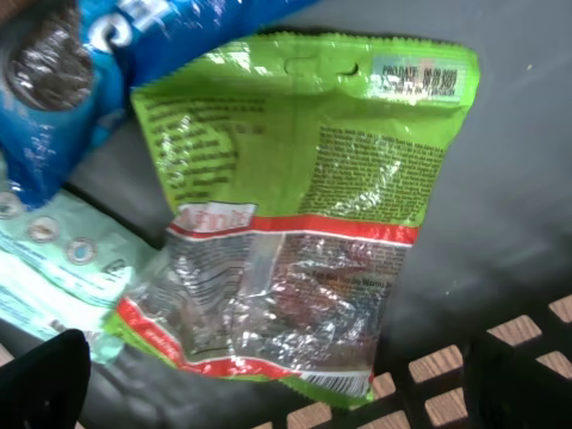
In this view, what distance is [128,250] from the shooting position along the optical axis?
18.3 cm

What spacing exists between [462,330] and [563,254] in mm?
62

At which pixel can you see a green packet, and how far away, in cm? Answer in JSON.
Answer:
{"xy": [293, 215], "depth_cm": 15.9}

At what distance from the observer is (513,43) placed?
16.8 cm

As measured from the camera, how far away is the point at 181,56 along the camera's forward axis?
142 millimetres

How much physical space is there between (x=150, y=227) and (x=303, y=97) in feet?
0.33

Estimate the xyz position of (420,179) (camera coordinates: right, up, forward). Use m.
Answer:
(0.057, 0.015, 0.169)

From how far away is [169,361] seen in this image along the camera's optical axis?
17.5 cm

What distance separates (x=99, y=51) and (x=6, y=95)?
44mm

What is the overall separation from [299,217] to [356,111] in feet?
0.16

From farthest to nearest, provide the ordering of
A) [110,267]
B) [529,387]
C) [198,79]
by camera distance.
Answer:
1. [110,267]
2. [198,79]
3. [529,387]

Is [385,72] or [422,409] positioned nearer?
[385,72]

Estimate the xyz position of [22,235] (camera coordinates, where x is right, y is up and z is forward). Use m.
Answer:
(-0.118, -0.009, 0.166)

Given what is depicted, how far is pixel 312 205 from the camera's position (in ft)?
0.53

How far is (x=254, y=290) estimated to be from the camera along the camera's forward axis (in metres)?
0.17

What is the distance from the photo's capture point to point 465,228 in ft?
0.64

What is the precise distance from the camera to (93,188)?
0.618 ft

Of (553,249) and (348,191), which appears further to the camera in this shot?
(553,249)
